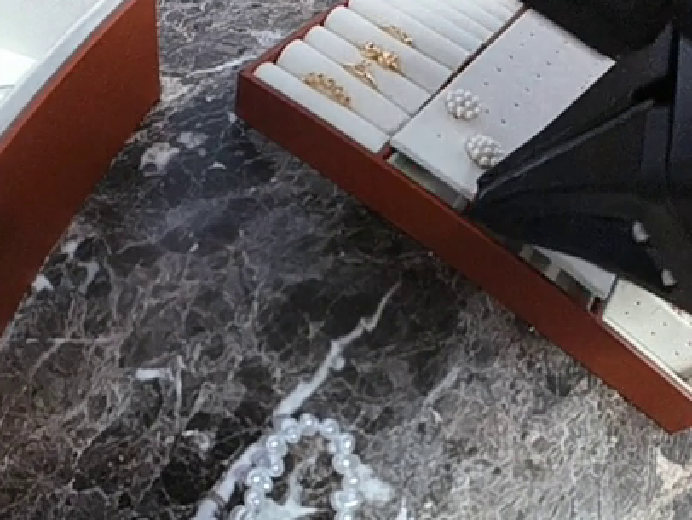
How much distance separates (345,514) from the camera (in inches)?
6.05

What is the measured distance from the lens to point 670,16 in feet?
0.213

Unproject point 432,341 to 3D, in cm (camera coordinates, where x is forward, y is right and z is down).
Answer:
(19.3, 2.9, 2.7)

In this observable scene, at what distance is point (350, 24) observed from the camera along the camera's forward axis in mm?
228

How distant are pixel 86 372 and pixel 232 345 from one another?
47 mm

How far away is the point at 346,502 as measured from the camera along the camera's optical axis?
15.6 cm

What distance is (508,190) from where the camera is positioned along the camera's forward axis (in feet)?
0.508

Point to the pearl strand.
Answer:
[258, 485]

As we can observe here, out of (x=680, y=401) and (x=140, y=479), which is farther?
(x=680, y=401)

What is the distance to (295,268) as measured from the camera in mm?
196

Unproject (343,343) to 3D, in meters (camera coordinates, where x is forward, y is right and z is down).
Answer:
(0.186, -0.001, 0.027)

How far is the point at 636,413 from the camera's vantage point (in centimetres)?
19.5

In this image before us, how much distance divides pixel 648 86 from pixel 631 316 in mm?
100

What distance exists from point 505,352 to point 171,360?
0.366 ft

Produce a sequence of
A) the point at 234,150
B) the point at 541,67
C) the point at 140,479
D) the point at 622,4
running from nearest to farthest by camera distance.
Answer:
the point at 622,4 → the point at 140,479 → the point at 234,150 → the point at 541,67

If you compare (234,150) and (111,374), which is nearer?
(111,374)

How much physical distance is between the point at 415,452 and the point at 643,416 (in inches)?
3.67

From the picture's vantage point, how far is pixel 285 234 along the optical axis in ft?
0.661
